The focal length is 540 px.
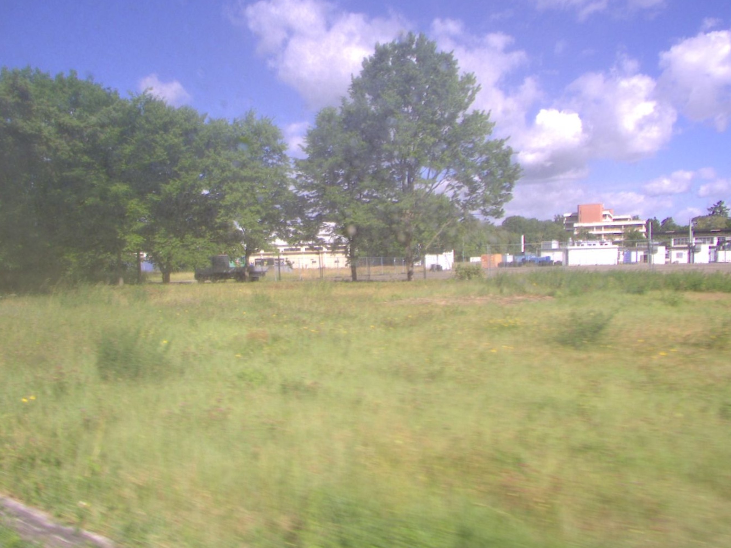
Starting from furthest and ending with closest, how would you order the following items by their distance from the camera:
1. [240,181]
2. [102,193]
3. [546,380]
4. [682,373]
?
[240,181] → [102,193] → [682,373] → [546,380]

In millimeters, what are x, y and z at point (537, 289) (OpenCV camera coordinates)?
(6004, 522, 19854)

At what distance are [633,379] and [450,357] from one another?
221 cm

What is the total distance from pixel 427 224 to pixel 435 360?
54.7 feet

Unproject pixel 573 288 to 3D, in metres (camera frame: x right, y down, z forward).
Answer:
(7.41, 0.49, 20.34)

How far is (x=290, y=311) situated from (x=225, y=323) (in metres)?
2.36

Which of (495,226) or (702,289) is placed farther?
(495,226)

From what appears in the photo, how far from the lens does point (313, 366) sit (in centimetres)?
717

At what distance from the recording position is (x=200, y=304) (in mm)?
14803

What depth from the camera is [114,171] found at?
3014cm

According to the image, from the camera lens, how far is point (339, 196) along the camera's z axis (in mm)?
25804

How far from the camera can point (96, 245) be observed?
30400mm

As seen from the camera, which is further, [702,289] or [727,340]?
[702,289]

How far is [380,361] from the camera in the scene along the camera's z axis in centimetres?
728

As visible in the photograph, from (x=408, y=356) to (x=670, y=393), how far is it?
10.5 ft

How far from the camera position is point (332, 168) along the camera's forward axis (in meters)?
27.0

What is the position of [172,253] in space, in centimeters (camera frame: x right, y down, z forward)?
(-1126, -114, 3039)

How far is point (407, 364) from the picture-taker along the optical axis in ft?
24.4

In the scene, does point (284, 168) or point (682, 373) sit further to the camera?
point (284, 168)

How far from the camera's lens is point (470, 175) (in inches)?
996

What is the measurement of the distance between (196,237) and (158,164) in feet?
19.8

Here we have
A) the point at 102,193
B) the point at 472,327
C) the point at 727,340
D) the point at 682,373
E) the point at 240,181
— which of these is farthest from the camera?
the point at 240,181

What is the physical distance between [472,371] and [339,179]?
2156 cm
